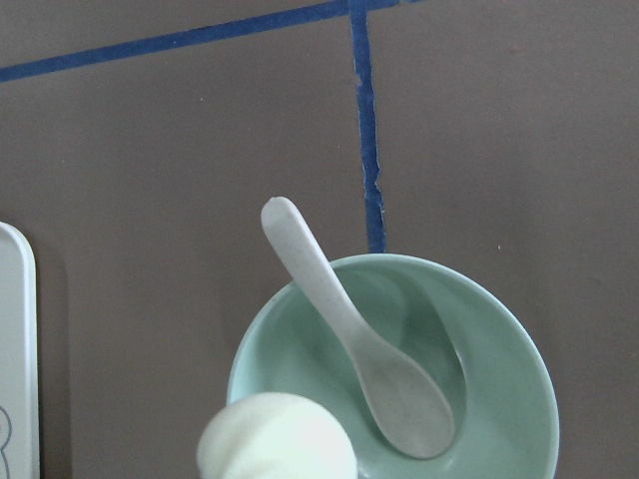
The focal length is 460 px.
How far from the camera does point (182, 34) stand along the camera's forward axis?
28.6cm

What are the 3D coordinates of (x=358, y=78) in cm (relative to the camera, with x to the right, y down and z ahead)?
(2.2, -9.0, 26.1)

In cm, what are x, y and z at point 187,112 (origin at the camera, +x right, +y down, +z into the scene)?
(-8.2, -7.7, 28.3)

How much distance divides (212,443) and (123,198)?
0.538 feet

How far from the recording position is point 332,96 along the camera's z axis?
0.264 m

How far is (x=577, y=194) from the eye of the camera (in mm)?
234

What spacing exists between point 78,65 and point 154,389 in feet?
0.701

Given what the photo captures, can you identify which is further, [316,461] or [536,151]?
[536,151]

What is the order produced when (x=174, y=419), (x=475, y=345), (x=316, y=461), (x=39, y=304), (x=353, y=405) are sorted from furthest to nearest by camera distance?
1. (x=39, y=304)
2. (x=174, y=419)
3. (x=353, y=405)
4. (x=475, y=345)
5. (x=316, y=461)

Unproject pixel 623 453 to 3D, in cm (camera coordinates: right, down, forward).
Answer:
(14.7, 10.5, 22.3)

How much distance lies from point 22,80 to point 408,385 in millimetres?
315

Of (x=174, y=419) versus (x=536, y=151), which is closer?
(x=536, y=151)

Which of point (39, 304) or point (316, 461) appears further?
point (39, 304)

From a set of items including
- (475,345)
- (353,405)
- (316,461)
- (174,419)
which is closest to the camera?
(316,461)

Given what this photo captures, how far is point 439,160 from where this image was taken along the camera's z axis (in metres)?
0.249

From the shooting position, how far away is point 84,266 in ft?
0.955

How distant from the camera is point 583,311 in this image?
0.757 feet

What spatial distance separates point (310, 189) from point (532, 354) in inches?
5.59

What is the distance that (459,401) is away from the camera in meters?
0.228

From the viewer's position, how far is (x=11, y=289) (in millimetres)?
297

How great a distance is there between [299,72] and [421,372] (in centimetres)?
18.0

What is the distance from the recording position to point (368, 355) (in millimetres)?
236

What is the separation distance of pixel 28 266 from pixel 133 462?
5.44 inches
